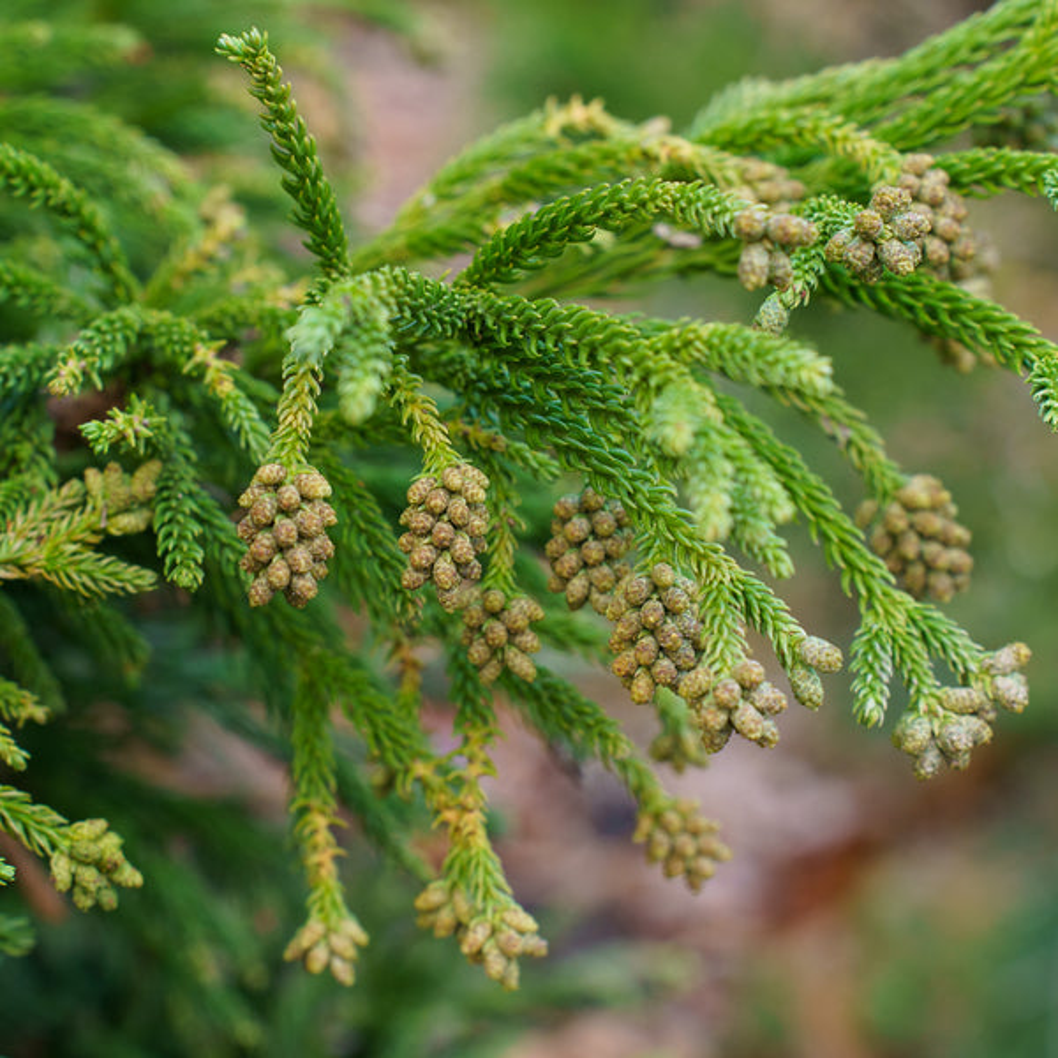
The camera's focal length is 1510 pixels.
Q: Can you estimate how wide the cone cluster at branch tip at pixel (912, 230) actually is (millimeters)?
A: 28 millimeters
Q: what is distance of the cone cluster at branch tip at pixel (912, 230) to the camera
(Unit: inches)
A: 11.2 inches
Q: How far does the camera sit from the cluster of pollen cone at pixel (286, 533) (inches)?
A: 10.5 inches
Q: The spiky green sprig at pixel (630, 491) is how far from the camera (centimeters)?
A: 28.6 centimeters
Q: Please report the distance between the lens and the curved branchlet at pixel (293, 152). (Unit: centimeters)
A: 28.4 centimeters
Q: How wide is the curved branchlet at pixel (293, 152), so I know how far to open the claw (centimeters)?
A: 0.8 centimeters
